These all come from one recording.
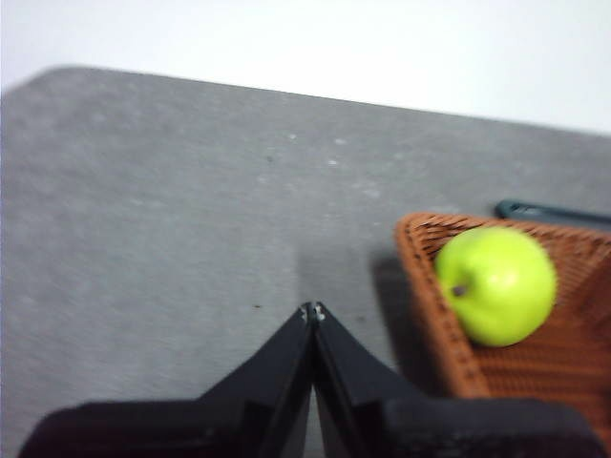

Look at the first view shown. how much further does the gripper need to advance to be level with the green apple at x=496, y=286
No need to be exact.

roughly 113mm

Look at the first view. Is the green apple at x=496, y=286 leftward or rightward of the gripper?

right

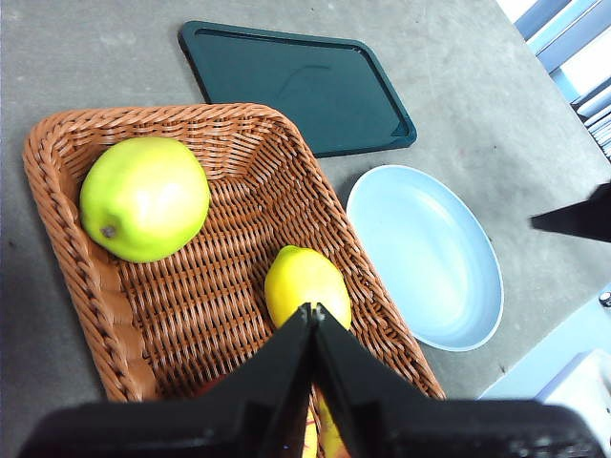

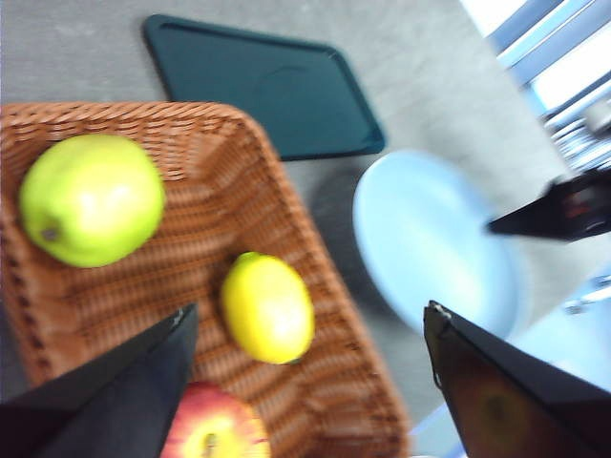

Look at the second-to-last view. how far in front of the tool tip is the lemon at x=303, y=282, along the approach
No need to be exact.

roughly 158mm

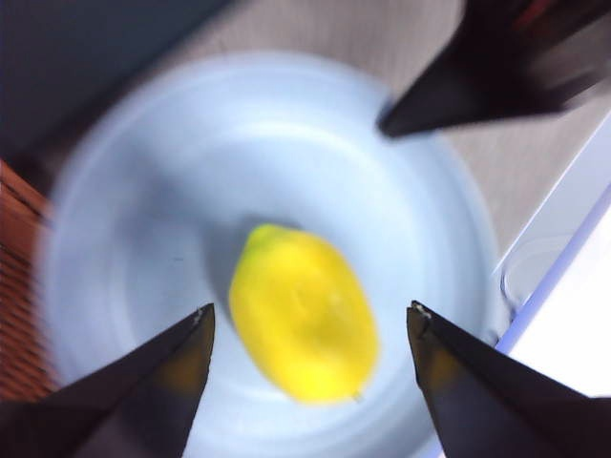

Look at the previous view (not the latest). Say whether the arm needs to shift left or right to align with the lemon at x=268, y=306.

left

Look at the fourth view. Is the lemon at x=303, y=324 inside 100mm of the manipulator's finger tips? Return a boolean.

true

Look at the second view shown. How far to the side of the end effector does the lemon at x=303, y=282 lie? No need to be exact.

left 7mm

